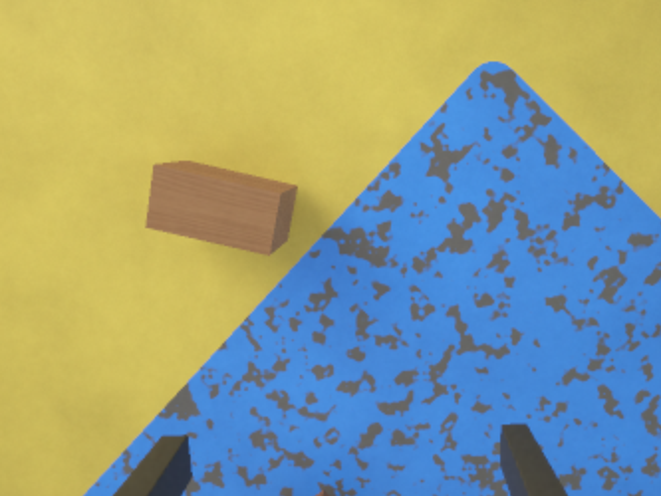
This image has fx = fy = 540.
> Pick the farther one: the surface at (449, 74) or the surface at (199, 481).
the surface at (199, 481)
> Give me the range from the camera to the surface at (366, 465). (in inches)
11.0 inches
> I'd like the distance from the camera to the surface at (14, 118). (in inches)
10.6 inches
